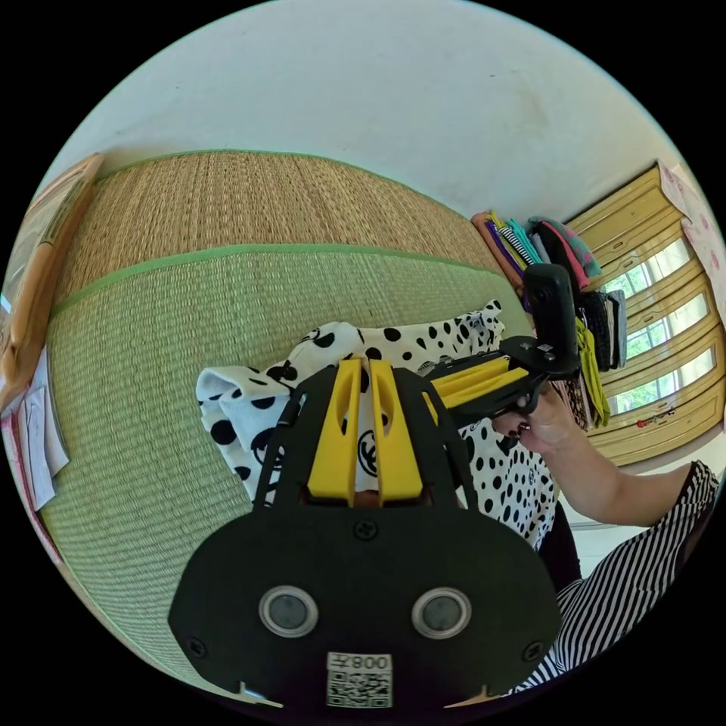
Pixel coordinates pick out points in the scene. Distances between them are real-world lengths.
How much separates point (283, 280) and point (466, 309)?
35.8cm

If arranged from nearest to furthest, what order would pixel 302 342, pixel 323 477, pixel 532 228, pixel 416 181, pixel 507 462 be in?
pixel 323 477, pixel 302 342, pixel 507 462, pixel 416 181, pixel 532 228

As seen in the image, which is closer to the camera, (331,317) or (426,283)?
(331,317)

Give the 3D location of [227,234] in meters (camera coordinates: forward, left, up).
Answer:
(0.188, 0.165, 0.162)

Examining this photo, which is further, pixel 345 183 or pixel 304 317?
pixel 345 183

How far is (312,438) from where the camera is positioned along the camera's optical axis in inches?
3.06

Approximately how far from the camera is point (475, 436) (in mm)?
300

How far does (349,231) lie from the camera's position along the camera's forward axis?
11.49 inches

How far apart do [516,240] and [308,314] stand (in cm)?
93.2

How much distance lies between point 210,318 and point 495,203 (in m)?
1.122

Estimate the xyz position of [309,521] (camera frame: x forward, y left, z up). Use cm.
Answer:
(4.9, 1.6, -4.1)

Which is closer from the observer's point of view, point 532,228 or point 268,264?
point 268,264

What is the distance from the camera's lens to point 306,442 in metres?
0.076

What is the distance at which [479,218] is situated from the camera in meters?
0.713

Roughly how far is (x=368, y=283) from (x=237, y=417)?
8.97 inches

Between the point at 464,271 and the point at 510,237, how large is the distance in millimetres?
489

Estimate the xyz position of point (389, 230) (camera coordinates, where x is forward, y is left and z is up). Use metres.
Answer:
(0.352, -0.043, 0.267)

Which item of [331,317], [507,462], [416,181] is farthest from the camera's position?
[416,181]

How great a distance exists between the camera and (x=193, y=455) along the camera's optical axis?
129 millimetres

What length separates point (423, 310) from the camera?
0.323m

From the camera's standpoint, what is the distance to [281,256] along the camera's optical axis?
21.8 centimetres

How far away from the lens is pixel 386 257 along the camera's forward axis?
0.315 m

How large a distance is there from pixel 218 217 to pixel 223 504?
31.5 cm
